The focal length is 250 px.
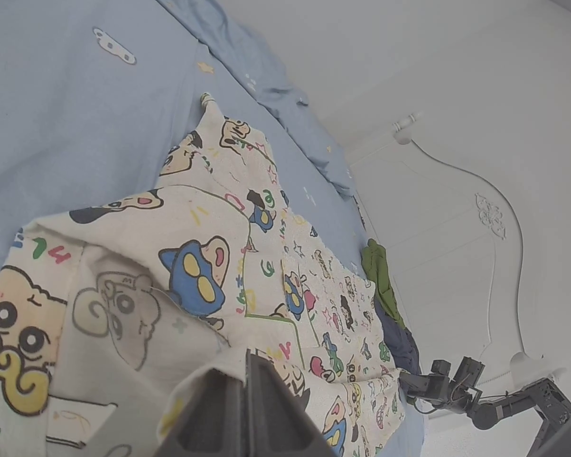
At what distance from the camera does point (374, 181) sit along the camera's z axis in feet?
4.270

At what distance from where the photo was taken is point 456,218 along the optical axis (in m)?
1.007

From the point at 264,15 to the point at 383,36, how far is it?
30.97 inches

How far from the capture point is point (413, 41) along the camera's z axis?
137.8cm

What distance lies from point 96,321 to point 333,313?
29.6 cm

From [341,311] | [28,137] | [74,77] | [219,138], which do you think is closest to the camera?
[28,137]

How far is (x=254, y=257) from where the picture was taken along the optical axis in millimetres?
175

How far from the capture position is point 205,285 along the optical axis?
11.5cm

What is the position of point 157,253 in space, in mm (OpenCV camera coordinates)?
(-51, 10, 90)

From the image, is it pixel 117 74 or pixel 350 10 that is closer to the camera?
pixel 117 74

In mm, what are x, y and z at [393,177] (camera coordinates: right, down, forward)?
(566, -260, 1246)

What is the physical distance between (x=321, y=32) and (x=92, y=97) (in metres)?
1.641

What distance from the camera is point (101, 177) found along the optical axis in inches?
4.18

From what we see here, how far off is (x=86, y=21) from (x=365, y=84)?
1.885 metres

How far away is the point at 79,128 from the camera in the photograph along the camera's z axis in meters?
0.102

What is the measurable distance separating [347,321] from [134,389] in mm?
344

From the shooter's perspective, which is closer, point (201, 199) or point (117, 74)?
point (201, 199)

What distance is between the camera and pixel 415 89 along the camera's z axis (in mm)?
1399

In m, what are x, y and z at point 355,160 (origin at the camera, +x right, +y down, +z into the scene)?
(0.413, -0.392, 1.412)

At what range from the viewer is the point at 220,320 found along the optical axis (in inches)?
4.94

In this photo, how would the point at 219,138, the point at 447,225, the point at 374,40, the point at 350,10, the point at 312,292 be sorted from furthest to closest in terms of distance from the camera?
the point at 374,40 > the point at 350,10 > the point at 447,225 > the point at 312,292 > the point at 219,138

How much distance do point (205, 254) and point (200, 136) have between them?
0.496 feet

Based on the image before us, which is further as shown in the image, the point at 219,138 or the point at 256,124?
the point at 256,124
